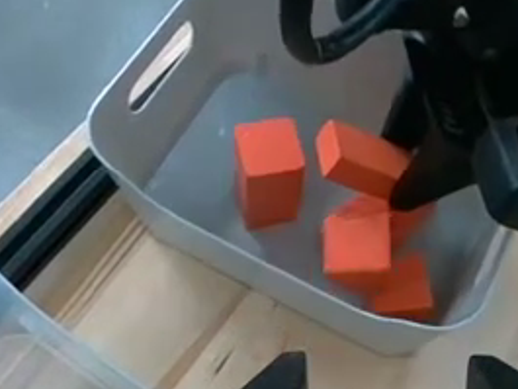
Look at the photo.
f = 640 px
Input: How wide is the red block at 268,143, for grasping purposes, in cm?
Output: 3.2 centimetres
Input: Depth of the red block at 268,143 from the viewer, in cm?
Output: 30.4 centimetres
